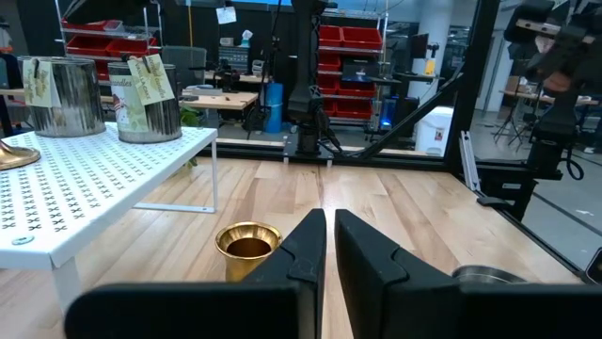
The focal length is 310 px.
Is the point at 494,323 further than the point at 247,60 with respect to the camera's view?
No

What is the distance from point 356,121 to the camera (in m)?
4.519

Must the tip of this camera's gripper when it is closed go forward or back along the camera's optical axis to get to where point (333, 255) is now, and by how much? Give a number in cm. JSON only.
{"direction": "forward", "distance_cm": 29.7}

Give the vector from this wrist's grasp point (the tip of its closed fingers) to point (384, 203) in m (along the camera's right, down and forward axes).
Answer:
(0.141, 0.040, 0.461)

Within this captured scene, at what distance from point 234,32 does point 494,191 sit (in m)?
4.563

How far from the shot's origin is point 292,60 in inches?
177.00

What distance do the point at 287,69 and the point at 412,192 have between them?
167.25 inches

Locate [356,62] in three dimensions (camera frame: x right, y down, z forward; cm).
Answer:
(75.6, -155.4, 430.0)

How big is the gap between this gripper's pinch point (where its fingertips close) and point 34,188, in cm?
25.4

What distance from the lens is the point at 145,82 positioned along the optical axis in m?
0.338

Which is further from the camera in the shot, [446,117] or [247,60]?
[247,60]

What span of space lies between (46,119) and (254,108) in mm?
2025

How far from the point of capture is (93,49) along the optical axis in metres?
4.206

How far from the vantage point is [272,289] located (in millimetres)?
36

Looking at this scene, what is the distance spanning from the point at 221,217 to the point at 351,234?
0.432 metres

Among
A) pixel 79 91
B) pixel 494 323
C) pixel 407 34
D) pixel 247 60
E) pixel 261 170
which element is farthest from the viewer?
pixel 247 60

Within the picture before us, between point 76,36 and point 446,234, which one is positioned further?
point 76,36

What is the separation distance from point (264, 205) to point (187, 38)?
4.682m

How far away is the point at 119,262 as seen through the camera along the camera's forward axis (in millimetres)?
368

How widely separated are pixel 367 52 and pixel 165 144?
14.200 feet

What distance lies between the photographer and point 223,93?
8.144 feet

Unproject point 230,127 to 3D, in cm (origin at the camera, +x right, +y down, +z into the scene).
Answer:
(-84.0, -52.0, 352.5)

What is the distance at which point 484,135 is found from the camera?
350.8 centimetres

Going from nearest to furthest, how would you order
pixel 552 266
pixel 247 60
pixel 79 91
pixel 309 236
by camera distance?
pixel 309 236, pixel 79 91, pixel 552 266, pixel 247 60

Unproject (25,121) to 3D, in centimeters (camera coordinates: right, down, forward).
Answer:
(-236.2, -43.0, 256.3)

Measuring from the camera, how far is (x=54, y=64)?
34.0cm

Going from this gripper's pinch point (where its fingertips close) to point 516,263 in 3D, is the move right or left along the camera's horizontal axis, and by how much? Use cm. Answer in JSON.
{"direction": "right", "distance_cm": 28.5}
